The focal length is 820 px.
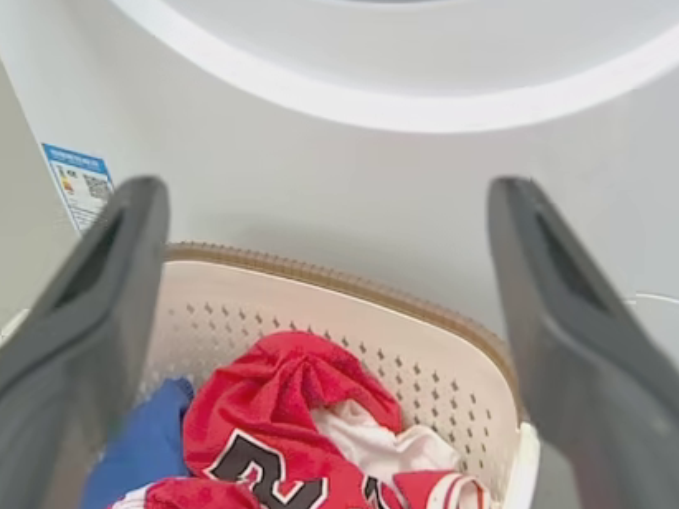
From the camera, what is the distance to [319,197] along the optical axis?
562 millimetres

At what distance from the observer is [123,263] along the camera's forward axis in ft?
0.308

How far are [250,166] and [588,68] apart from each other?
245mm

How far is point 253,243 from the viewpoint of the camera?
2.070 ft

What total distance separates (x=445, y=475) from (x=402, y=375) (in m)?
0.069

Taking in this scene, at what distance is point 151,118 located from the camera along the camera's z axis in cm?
58.0

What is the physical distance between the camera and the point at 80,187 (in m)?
0.688

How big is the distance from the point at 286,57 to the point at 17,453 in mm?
456

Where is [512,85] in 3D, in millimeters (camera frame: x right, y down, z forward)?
(96, -96, 451)

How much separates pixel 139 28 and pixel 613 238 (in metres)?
0.325

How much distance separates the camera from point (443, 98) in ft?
1.561

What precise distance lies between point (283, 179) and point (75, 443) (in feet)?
1.606

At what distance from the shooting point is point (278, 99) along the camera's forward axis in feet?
1.687

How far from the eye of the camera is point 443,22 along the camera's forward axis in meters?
0.444

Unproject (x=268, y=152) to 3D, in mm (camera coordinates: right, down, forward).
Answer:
(-50, -71, 552)

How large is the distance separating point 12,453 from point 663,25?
39.2 centimetres

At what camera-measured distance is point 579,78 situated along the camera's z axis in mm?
429

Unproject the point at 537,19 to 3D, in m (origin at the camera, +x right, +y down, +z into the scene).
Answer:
(0.103, -0.124, 0.419)

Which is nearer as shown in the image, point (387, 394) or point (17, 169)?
point (387, 394)
